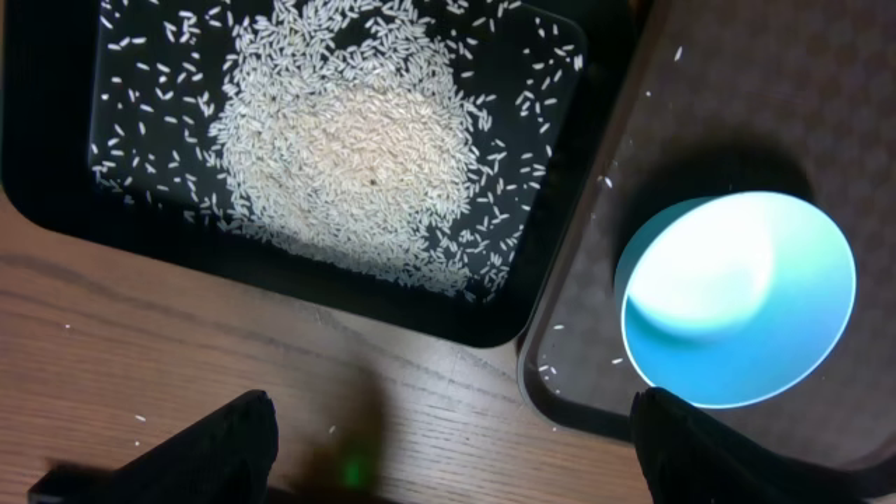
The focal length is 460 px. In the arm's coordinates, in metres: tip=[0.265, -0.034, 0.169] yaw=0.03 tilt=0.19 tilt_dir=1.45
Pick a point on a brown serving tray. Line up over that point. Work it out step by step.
Brown serving tray: at (763, 112)
Spot straight below the gripper: (440, 229)
Offset right in the image ~ 0.178 m
Offset up in the image ~ 0.068 m
Image right, in the arm's axes = (cos(yaw), sin(yaw)) = (cos(0.03), sin(0.03)) = (1.000, 0.030)
Image up, in the arm's axes = (-sin(yaw), cos(yaw)) = (-0.030, 1.000)
Move = offset right * image right + offset up * image up = 0.178 * (1.000, 0.030) + 0.068 * (-0.030, 1.000) = (0.176, 0.073) m
New position = tip + move = (0.265, -0.034) + (0.176, 0.073) = (0.441, 0.039) m
Distance to move = sqrt(0.176**2 + 0.073**2) = 0.191 m
Lined up to begin with (within 0.02 m)? 0.191 >= 0.02, so no
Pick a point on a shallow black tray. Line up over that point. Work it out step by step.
Shallow black tray: at (53, 195)
Spot straight below the gripper: (440, 229)
Offset right in the image ~ -0.207 m
Offset up in the image ~ 0.021 m
Image right, in the arm's axes = (cos(yaw), sin(yaw)) = (cos(0.03), sin(0.03)) = (1.000, 0.030)
Image up, in the arm's axes = (-sin(yaw), cos(yaw)) = (-0.030, 1.000)
Move = offset right * image right + offset up * image up = -0.207 * (1.000, 0.030) + 0.021 * (-0.030, 1.000) = (-0.208, 0.015) m
New position = tip + move = (0.265, -0.034) + (-0.208, 0.015) = (0.057, -0.019) m
Distance to move = sqrt((-0.208)**2 + 0.015**2) = 0.209 m
Lined up to begin with (within 0.02 m)? 0.209 >= 0.02, so no
